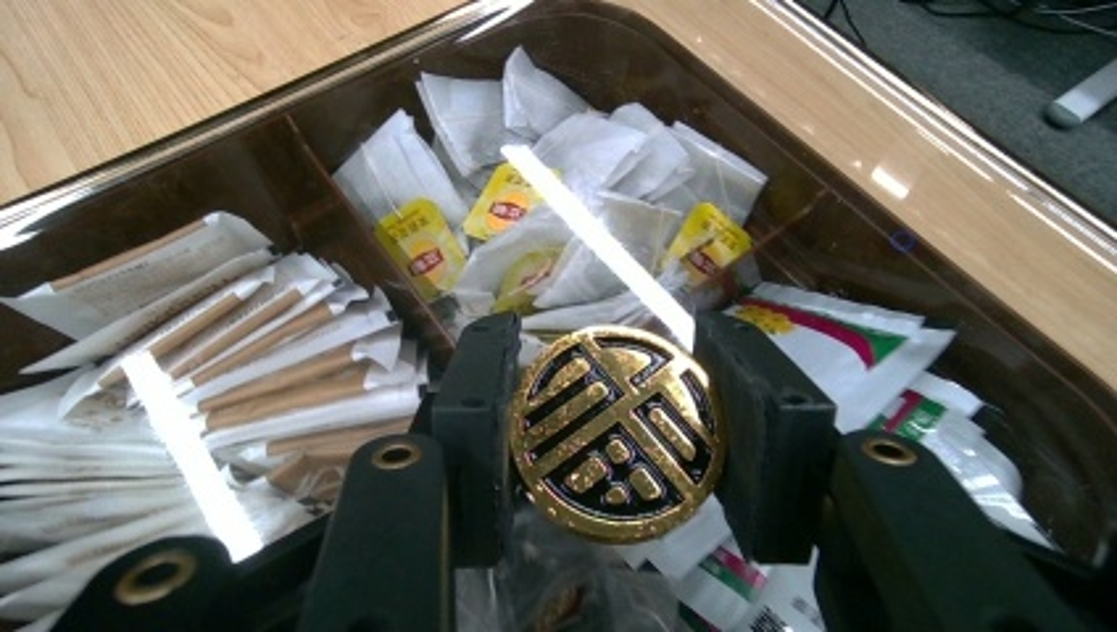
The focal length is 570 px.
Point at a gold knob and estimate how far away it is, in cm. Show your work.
Pixel: (615, 435)
Edge pixels: (617, 327), (617, 541)
Size in pixels = 541 - 327 = 214 px
Real size ≈ 3.2 cm
Distance from the camera = focal length · real size / size in pixels = 570 · 3.2 / 214 = 8.5 cm
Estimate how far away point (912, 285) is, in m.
0.175
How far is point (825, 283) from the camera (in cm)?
19.9
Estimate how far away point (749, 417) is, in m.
0.077
